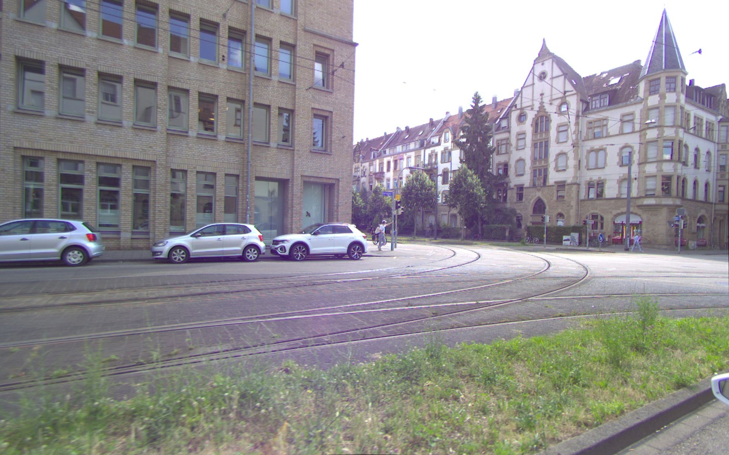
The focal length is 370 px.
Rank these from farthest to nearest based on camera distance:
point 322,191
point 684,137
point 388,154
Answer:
1. point 388,154
2. point 684,137
3. point 322,191

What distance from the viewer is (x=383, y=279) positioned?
9.91 meters

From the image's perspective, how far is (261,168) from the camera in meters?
18.7

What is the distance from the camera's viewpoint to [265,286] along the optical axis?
823 centimetres

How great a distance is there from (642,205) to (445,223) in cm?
2417

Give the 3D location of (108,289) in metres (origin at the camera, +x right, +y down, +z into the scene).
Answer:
(-5.22, 1.15, 7.54)

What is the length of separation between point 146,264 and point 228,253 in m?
2.78

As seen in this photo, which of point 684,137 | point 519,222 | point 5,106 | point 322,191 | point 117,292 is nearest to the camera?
point 117,292

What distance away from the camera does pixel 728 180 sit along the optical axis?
47.6 metres

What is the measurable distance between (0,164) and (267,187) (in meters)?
10.2

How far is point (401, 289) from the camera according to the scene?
28.3 ft

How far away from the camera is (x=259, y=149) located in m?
18.7

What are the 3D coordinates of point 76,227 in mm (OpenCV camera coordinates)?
(-8961, -89, 11504)

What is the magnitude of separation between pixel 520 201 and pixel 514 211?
1.47m

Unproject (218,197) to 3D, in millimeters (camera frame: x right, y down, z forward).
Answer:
(-7043, -1489, 17750)

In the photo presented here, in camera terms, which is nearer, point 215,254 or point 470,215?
point 215,254

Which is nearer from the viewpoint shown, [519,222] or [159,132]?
[159,132]

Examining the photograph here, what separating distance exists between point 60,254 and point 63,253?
186 millimetres

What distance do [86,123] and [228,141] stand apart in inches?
215

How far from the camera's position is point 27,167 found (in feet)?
47.7

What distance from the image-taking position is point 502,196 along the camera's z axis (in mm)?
58570

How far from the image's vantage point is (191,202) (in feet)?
56.3

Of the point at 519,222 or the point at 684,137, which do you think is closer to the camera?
the point at 684,137
